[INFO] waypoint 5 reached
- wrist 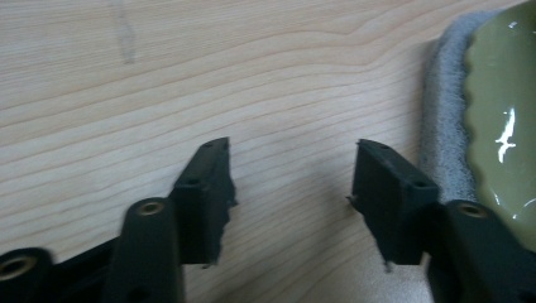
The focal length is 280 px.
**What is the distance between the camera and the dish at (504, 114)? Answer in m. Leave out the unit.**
0.10

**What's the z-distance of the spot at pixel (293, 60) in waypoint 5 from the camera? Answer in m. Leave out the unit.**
0.15

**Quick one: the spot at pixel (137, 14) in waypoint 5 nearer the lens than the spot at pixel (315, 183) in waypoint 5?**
nope

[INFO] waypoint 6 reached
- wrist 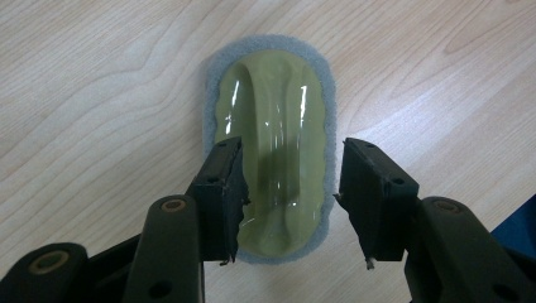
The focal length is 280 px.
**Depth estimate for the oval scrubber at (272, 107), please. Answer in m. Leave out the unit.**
0.12

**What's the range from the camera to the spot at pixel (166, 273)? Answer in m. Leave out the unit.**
0.05

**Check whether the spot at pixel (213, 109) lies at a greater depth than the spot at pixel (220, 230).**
yep

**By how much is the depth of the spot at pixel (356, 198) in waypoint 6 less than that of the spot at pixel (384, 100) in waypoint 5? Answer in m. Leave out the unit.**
0.05

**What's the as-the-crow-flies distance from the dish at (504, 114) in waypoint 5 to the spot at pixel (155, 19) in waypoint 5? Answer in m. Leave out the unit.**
0.18

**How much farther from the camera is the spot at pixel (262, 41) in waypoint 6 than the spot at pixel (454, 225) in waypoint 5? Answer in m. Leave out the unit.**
0.10

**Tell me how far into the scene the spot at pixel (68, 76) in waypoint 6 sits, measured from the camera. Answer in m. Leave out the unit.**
0.17

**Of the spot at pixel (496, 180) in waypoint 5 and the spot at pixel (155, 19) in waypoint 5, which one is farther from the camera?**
spot at pixel (155, 19) in waypoint 5

